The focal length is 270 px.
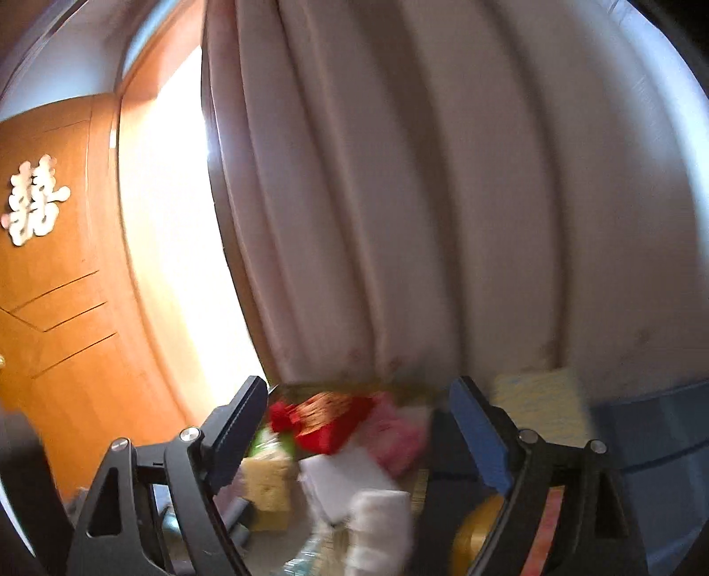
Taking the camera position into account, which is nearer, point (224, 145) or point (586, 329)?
point (586, 329)

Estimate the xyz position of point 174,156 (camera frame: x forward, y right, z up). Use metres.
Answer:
(0.753, -0.697, 0.566)

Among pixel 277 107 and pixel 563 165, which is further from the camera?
pixel 277 107

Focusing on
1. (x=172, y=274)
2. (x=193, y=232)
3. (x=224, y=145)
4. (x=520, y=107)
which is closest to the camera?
(x=520, y=107)

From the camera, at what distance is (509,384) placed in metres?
0.23

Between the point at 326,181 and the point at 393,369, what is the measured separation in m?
0.21

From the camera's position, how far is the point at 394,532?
0.361 ft

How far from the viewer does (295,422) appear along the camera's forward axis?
0.773 feet

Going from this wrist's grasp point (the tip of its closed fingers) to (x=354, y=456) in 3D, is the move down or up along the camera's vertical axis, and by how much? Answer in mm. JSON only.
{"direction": "down", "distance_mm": 78}

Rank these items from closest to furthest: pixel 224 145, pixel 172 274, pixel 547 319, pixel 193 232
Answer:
pixel 547 319, pixel 224 145, pixel 193 232, pixel 172 274

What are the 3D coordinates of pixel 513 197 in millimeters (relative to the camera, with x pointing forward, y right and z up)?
(180, 123, 86)

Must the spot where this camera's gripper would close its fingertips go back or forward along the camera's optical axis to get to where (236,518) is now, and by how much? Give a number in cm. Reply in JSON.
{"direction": "back", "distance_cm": 2.2}

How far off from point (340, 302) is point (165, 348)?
977 mm

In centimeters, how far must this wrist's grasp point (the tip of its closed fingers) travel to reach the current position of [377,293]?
12.4

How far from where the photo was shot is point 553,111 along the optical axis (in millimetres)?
140

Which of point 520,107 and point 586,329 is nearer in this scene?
point 520,107

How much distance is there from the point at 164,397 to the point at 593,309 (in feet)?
4.07

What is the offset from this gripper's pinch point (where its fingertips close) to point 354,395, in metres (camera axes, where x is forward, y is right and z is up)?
(0.120, -0.004, -0.049)

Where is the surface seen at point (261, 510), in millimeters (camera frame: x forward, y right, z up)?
(154, -73, -156)

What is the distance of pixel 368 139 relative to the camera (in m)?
0.20

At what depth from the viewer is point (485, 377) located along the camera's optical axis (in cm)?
26.0

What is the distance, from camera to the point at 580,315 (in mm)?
195

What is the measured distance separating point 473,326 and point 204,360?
115.2cm

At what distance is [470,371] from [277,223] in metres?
0.25

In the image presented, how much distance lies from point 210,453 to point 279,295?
0.25 metres

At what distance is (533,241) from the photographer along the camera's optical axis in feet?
0.61

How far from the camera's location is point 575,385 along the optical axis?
0.708 ft
